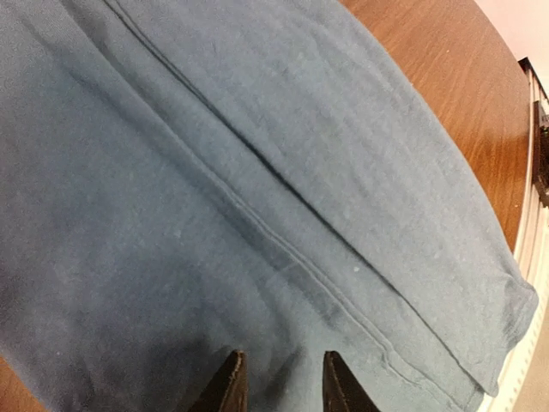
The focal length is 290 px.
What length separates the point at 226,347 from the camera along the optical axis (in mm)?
101

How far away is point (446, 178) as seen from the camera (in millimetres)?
160

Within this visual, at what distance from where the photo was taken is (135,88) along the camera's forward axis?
100 mm

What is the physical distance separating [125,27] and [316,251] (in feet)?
0.443

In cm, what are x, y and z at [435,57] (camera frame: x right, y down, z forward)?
(12.9, -13.2, 19.5)

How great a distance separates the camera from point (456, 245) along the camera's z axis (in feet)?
0.512

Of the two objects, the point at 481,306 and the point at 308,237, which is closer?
the point at 308,237

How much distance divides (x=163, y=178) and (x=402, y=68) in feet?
0.563

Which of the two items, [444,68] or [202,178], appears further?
[444,68]

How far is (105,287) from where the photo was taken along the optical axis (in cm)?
8.8

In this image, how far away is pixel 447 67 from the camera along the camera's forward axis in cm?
20.1

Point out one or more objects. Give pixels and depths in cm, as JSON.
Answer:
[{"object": "t-shirt", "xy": [257, 189], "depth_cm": 11.5}]

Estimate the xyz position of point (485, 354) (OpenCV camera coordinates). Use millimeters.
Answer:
(156, 107, 165)

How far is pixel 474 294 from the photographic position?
163 mm

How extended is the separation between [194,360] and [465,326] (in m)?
0.168

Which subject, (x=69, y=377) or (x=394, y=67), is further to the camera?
(x=394, y=67)

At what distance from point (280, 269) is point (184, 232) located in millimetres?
40

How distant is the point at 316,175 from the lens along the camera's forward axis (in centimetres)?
12.4
